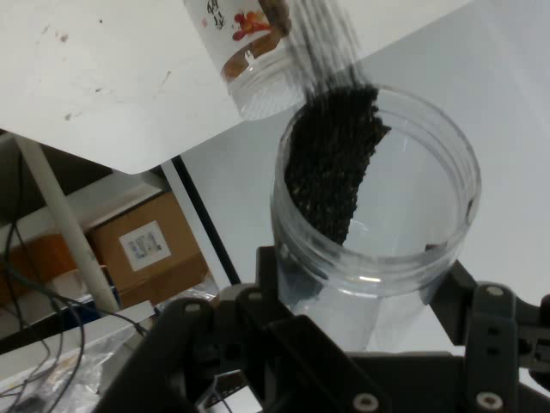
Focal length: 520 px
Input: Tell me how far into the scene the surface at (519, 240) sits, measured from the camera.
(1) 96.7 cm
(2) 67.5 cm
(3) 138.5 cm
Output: 1
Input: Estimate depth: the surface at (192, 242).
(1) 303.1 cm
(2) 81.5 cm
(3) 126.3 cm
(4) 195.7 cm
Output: 3
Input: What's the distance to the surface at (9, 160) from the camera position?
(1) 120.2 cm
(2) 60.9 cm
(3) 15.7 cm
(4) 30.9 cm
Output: 1
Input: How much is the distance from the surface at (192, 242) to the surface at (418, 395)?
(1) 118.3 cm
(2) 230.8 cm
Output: 1
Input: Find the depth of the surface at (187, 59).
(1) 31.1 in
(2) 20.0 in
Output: 2
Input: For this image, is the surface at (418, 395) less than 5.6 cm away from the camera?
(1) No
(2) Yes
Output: 1
